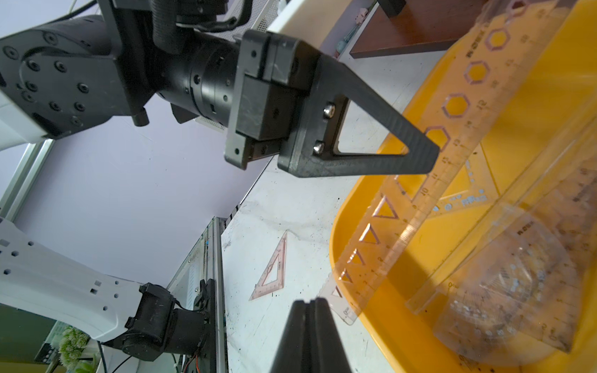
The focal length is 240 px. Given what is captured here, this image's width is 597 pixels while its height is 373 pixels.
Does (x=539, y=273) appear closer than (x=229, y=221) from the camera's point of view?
Yes

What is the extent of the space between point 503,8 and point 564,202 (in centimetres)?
13.0

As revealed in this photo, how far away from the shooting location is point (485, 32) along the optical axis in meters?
0.112

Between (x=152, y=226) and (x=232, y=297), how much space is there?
15.00 inches

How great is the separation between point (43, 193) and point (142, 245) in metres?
0.241

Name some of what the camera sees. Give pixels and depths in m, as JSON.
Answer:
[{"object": "pinkish set square", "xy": [271, 270], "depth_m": 0.387}, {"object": "pinkish stencil ruler", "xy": [460, 116], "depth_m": 0.121}, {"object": "protractor", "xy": [515, 292], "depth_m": 0.155}]

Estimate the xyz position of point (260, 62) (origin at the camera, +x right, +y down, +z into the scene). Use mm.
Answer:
(-18, -56, 113)

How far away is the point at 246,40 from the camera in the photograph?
0.114 meters

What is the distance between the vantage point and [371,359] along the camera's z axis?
217mm

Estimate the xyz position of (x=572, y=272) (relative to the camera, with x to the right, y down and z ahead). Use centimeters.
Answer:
(16.8, 4.9, 14.0)

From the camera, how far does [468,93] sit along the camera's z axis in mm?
118

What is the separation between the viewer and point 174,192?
653mm

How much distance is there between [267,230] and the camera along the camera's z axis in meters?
0.456

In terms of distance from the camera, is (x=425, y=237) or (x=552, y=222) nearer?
(x=552, y=222)

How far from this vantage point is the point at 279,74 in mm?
113

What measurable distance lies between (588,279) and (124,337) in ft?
1.692

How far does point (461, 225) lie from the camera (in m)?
0.200

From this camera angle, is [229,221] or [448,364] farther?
[229,221]
